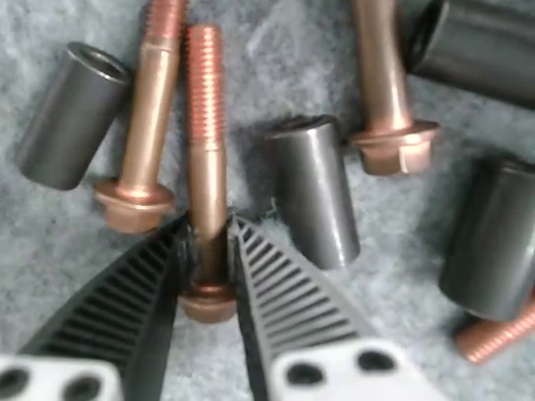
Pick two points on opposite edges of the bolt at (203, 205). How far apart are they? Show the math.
Physical span ≈ 7.1 cm
Opposite edges: (194, 25), (209, 322)
Apparent span = sqrt((209 - 194)^2 + (322 - 25)^2) = 297 px
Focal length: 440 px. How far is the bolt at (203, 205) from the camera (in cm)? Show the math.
Depth = focal length * physical span / apparent span = 440 * 7.1 / 297 = 10.5 cm
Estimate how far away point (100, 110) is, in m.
0.10
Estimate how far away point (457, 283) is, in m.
0.10
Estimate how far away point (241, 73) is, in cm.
10.7
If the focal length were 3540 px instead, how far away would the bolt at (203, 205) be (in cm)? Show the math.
Depth = focal length * physical span / apparent span = 3540 * 7.1 / 297 = 84.6 cm
